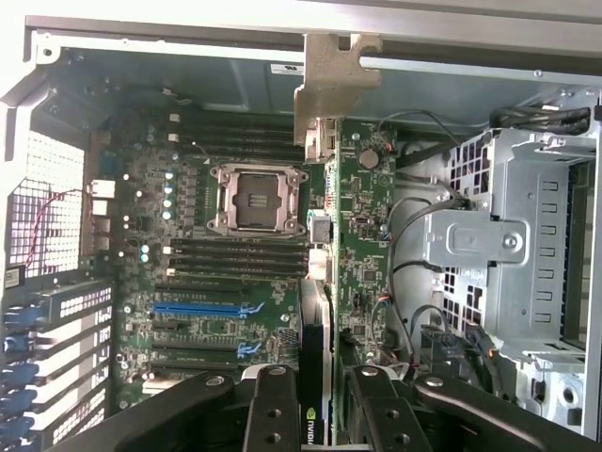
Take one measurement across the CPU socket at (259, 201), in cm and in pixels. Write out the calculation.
True span ~ 8.3 cm
Endpoints: (218, 199), (298, 203)
Span in the image = sqrt((298 - 218)**2 + (203 - 199)**2) = 80 px
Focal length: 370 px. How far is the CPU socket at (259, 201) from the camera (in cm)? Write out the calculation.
Distance = focal length * true span / span in the image = 370 * 8.3 / 80 = 38.4 cm
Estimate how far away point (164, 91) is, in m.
0.343
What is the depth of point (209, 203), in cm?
38.7
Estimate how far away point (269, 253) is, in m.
0.385
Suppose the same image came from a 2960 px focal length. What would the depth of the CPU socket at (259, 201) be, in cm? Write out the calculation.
Distance = focal length * true span / span in the image = 2960 * 8.3 / 80 = 307.1 cm
